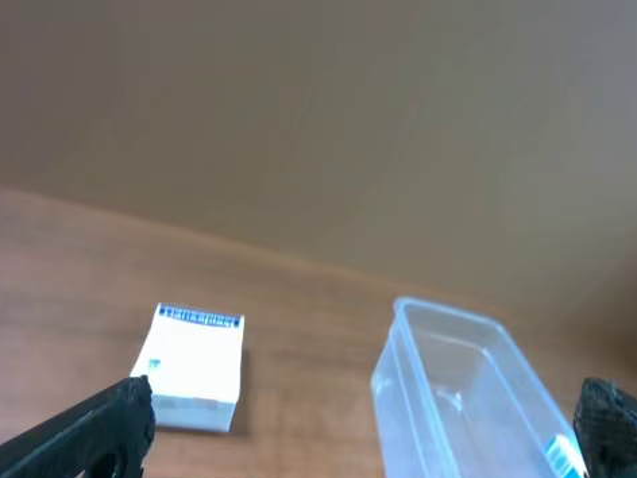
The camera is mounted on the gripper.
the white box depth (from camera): 0.35 metres.
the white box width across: 0.08 metres.
